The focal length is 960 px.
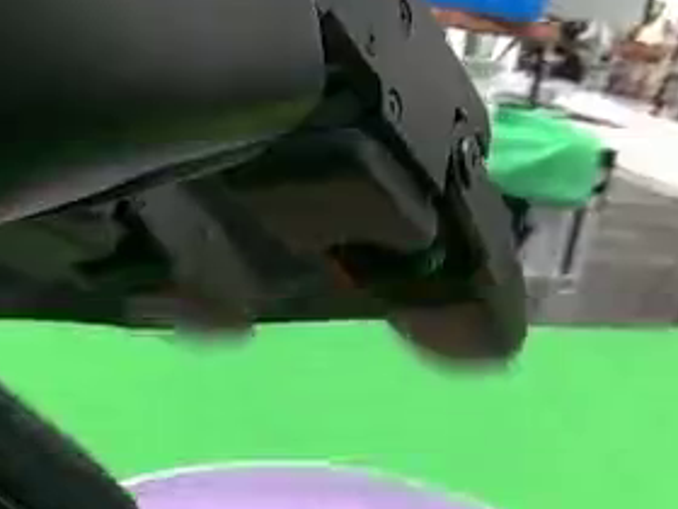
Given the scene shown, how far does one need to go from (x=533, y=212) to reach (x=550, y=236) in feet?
0.119

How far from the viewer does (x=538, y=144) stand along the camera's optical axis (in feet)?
2.999

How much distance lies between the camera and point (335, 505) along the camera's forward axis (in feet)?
0.990

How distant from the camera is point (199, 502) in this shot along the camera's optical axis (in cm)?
28.9

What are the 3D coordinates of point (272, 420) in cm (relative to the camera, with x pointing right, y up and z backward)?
(-3.1, -7.7, -43.5)

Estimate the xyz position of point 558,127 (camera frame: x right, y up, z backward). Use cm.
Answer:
(21.2, 12.1, -94.6)

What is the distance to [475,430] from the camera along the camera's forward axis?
1.489ft

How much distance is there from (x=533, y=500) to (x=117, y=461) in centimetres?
17.2

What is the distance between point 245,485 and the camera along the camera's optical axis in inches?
11.60

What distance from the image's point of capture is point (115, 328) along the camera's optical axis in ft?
1.712

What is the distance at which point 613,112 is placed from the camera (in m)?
1.668

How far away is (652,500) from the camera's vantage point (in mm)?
402

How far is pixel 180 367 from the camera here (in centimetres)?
48.6

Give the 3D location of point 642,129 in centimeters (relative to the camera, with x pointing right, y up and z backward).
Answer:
(46.5, 18.9, -149.5)
